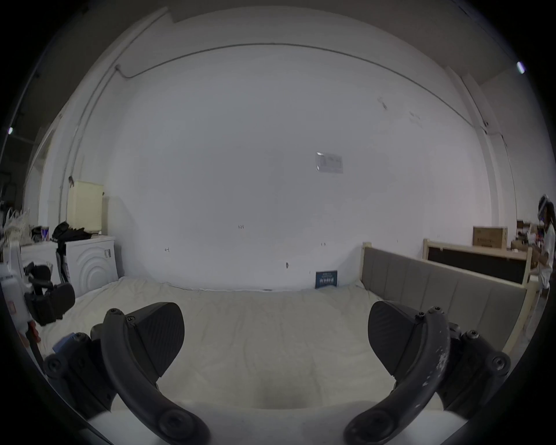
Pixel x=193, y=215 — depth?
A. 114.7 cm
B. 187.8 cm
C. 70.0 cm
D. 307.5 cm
A. 114.7 cm
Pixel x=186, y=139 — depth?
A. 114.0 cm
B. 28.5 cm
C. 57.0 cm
A. 114.0 cm
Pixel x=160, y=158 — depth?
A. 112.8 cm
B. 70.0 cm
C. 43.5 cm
A. 112.8 cm
